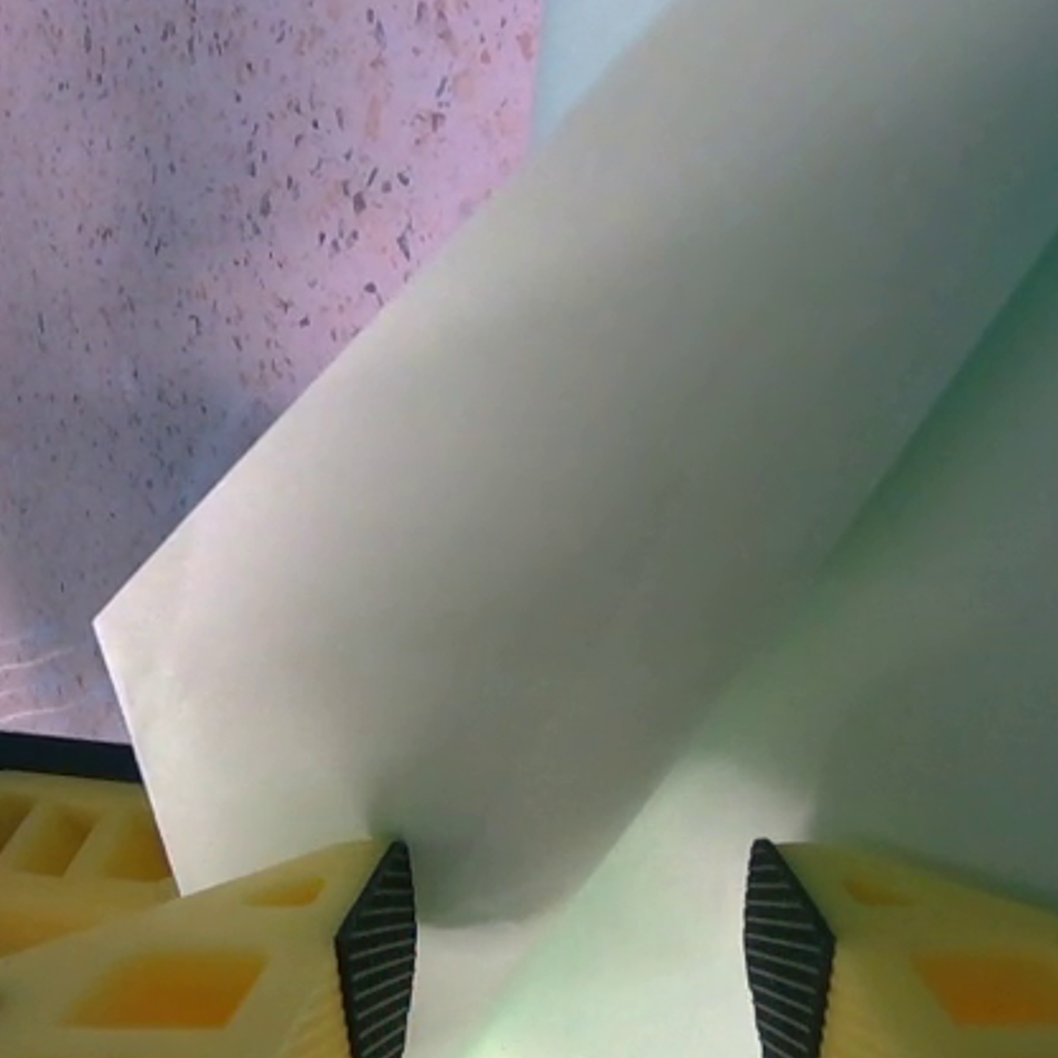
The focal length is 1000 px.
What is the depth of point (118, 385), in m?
0.225
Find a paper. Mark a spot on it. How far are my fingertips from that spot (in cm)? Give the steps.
Where the fingertips would meet: pixel (580, 891), depth ≈ 9.3 cm
Paper: pixel (446, 624), depth ≈ 9.2 cm
Forward = object depth − fingertip depth = 9.2 − 9.3 = -0.1 cm
Right of the fingertips ≈ -1.2 cm
Down from the fingertips ≈ -2.5 cm
Distance = √(forward² + right² + down²) = √((-0.1)² + (-1.2)² + (-2.5)²) = 2.8 cm
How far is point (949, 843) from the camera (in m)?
0.084
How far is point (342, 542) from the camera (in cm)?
9.1
